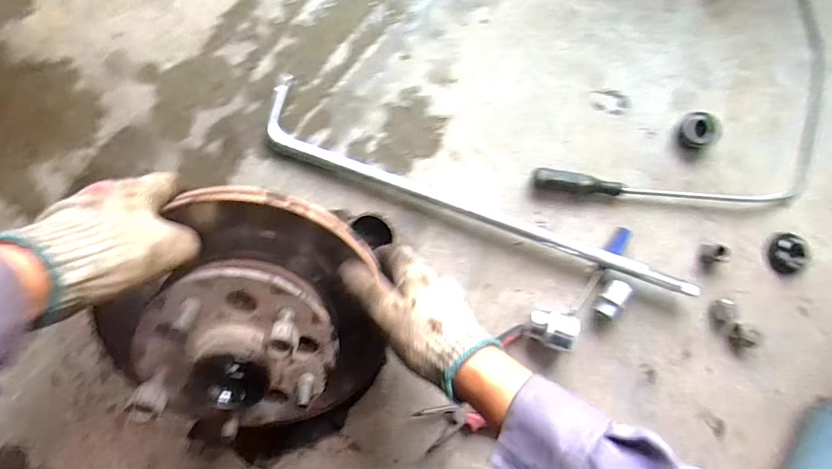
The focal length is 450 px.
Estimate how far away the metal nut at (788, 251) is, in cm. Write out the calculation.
Edge pixels: (766, 254), (809, 254)
Physical size: about 4.9 cm
Apparent size = 809 - 766 = 43 px
Depth = focal length * physical size / apparent size = 450 * 4.9 / 43 = 51.3 cm
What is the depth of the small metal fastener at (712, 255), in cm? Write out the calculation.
Edge pixels: (698, 254), (729, 254)
Physical size: about 3.4 cm
Apparent size = 729 - 698 = 31 px
Depth = focal length * physical size / apparent size = 450 * 3.4 / 31 = 49.4 cm
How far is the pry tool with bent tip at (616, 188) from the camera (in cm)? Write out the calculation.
Edge pixels: (531, 178), (795, 197)
Physical size: about 29.8 cm
Apparent size = sqrt((795 - 531)^2 + (197 - 178)^2) = 265 px
Depth = focal length * physical size / apparent size = 450 * 29.8 / 265 = 50.6 cm
